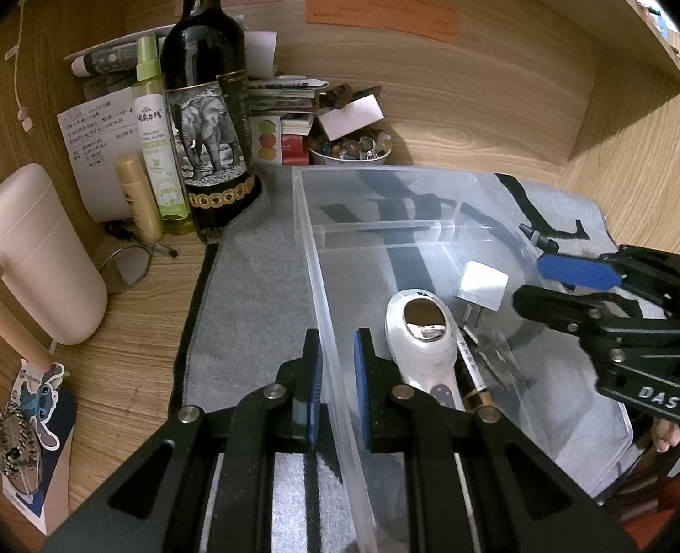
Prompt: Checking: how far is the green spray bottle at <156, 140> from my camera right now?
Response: 194 mm

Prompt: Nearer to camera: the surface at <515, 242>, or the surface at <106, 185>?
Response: the surface at <515, 242>

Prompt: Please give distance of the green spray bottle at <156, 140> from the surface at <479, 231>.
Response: 305 mm

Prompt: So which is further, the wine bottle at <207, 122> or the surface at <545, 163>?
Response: the surface at <545, 163>

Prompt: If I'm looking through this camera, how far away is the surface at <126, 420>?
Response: 141 mm

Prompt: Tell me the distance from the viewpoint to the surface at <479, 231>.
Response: 224 mm

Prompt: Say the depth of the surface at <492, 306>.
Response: 178 mm

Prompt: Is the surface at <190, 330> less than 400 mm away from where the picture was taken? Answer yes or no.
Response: yes

